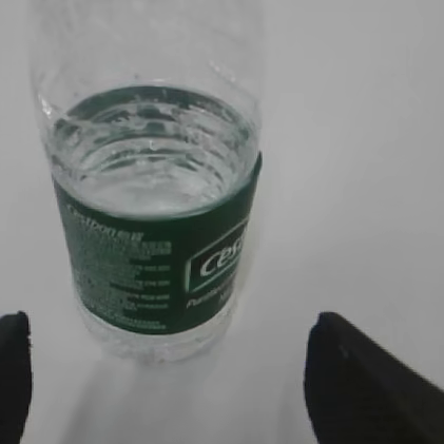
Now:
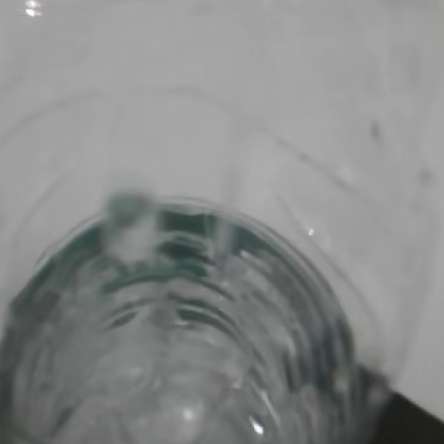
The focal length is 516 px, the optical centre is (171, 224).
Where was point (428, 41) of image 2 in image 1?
out of view
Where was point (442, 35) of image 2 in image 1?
out of view
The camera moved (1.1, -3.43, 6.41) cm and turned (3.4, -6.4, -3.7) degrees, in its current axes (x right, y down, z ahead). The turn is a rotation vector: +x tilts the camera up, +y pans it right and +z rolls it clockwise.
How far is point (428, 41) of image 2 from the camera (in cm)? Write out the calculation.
Same point in image 1: out of view, so can't triangulate
Depth by eye ≈ 32.9 cm
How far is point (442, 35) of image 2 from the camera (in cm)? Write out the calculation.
Same point in image 1: out of view, so can't triangulate
Depth by eye ≈ 33.2 cm
